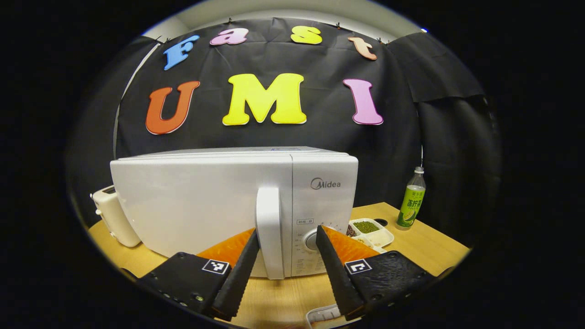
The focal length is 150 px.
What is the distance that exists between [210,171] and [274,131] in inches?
18.10

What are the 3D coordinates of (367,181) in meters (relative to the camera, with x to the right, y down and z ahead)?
(0.343, 0.072, 0.586)

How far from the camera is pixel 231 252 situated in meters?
0.09

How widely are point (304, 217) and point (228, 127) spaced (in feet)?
1.71

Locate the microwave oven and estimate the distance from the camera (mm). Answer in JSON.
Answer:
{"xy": [233, 205], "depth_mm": 130}

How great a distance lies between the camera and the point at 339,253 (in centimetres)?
8.9

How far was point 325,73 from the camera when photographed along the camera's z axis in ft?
1.80

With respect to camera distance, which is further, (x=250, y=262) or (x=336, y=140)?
(x=336, y=140)

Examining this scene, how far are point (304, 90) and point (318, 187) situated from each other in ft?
1.88

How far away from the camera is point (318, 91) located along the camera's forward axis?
553 millimetres

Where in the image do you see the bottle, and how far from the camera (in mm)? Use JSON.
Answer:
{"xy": [411, 201], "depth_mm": 259}

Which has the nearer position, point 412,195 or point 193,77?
point 412,195

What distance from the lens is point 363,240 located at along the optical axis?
0.27 metres

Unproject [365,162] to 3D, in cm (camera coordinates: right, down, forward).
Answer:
(33.0, -2.2, 57.9)

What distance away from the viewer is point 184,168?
0.12 meters

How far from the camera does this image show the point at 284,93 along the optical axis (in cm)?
54.3

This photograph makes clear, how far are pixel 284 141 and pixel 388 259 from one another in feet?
1.76

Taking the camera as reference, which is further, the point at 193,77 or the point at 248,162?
the point at 193,77

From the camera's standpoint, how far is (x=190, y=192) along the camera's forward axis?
124 millimetres
